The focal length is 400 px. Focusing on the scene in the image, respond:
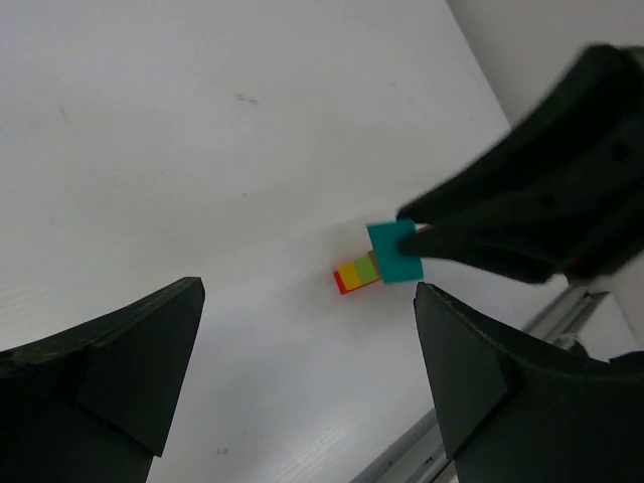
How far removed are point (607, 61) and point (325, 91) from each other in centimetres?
38.0

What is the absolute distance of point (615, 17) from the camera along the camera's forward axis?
634 millimetres

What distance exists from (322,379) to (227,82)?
0.32m

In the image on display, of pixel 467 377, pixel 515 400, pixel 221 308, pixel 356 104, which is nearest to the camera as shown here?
pixel 515 400

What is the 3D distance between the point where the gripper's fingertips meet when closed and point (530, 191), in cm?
11.1

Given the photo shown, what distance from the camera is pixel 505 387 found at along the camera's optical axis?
75 millimetres

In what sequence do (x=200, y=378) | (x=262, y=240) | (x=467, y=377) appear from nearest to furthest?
(x=467, y=377) < (x=200, y=378) < (x=262, y=240)

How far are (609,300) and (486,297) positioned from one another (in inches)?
14.05

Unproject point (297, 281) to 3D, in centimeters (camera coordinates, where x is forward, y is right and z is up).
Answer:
(38.4, -2.4, -3.5)

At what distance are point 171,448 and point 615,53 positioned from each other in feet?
1.12

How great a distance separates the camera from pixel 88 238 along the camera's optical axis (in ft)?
0.97

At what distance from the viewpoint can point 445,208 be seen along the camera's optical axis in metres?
0.22

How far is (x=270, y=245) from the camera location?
1.252 feet

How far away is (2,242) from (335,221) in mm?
289

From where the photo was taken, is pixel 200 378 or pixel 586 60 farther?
pixel 200 378

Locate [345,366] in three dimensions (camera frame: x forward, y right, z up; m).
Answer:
(0.383, 0.023, -0.118)

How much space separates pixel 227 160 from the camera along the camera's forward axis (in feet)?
1.27

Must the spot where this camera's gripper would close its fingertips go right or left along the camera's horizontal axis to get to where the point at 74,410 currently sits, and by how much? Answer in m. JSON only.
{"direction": "left", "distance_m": 0.041}

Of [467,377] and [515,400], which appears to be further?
[467,377]

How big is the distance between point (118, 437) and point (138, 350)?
0.02 meters

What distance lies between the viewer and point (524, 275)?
0.21 metres

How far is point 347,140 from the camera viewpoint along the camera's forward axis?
491mm

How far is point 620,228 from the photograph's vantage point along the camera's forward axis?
0.550 feet

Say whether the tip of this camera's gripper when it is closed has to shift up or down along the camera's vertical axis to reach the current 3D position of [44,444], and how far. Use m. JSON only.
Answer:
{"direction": "down", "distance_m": 0.018}

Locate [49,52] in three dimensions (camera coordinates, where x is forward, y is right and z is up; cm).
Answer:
(32.6, -22.7, 16.0)

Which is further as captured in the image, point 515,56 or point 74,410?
point 515,56

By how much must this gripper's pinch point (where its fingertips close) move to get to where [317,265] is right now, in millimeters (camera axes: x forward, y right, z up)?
(255, 1, -4)
